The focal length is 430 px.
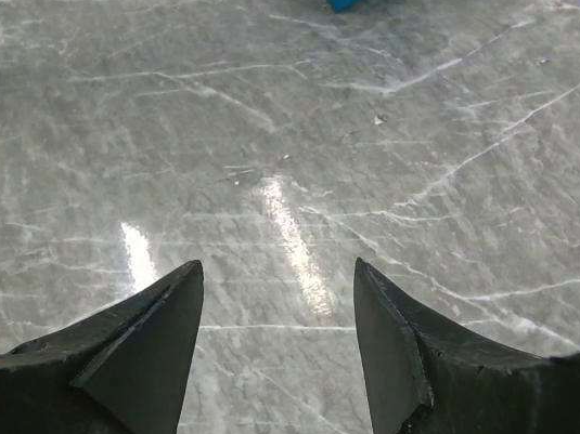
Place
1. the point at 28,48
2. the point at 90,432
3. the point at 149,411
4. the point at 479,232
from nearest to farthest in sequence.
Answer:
1. the point at 90,432
2. the point at 149,411
3. the point at 479,232
4. the point at 28,48

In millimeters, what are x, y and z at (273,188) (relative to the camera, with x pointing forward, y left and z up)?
(414, 16, 27)

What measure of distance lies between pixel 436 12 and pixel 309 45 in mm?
158

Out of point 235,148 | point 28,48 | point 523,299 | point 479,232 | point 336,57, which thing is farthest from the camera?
point 28,48

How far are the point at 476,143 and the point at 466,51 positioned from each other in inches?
4.85

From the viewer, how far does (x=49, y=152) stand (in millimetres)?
446

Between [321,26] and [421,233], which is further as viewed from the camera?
[321,26]

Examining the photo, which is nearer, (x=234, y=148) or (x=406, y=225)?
(x=406, y=225)

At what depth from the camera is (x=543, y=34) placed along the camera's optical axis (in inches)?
18.88

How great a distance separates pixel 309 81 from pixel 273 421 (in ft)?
1.11

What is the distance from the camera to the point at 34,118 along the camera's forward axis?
18.34 inches

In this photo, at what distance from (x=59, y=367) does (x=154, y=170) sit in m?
0.39

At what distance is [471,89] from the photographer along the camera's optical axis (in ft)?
1.48

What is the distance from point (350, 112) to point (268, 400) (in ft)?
0.95

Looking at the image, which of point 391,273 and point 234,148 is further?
point 234,148

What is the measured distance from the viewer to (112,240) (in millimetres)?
400

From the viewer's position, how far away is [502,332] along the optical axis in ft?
1.14

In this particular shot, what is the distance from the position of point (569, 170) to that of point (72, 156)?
19.61 inches

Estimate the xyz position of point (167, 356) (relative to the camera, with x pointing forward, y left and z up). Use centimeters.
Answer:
(10.9, 3.1, -3.6)

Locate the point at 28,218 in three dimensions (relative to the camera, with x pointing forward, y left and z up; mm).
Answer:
(415, 256, -1)

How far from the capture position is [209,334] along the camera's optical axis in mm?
359

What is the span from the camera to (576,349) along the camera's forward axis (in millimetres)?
340

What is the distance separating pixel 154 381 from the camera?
9.8 cm
